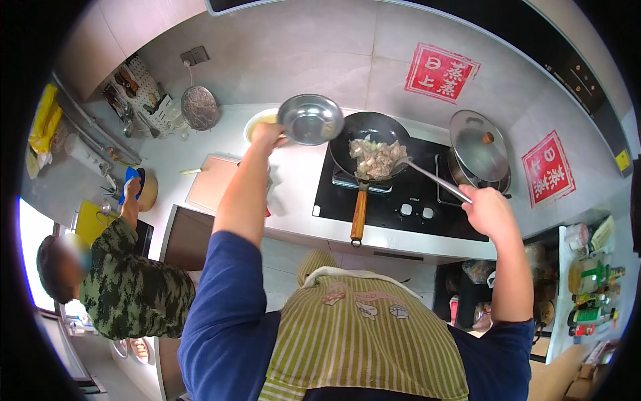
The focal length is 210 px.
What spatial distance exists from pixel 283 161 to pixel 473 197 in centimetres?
72.6

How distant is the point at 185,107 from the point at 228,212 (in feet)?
3.097

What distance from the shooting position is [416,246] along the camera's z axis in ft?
3.553

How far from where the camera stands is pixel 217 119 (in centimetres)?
88.6

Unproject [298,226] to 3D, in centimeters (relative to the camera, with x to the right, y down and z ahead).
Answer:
(-12.7, 7.5, 74.1)

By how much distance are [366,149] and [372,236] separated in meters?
0.606

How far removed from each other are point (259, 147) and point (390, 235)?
3.212ft

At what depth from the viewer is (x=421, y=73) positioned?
0.593 m

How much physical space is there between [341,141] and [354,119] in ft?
0.316

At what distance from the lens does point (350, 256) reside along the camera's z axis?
4.782 feet

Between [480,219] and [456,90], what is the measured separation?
62.4 centimetres

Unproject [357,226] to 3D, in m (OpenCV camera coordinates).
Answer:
(0.064, 0.053, 0.545)

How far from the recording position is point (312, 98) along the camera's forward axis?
565 millimetres

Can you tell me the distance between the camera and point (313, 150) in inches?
33.22

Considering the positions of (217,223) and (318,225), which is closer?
(217,223)

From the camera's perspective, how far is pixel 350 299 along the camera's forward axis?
29.6 centimetres

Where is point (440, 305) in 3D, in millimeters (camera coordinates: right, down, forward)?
(763, 704, 1190)

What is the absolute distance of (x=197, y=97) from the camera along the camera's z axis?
770 millimetres

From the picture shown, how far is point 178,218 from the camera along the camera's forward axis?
0.824m
